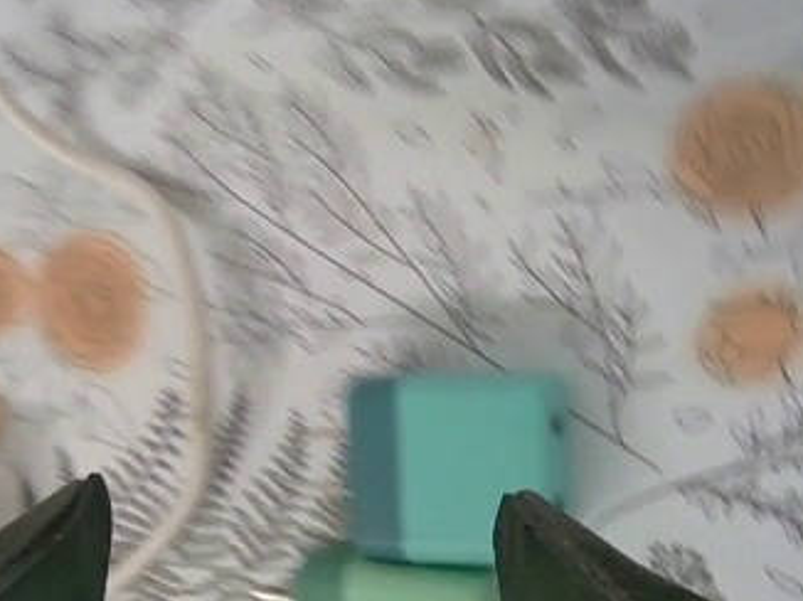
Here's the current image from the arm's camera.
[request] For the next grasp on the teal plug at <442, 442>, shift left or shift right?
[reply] Right.
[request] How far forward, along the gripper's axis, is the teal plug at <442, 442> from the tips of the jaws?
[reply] Roughly 1.6 in.
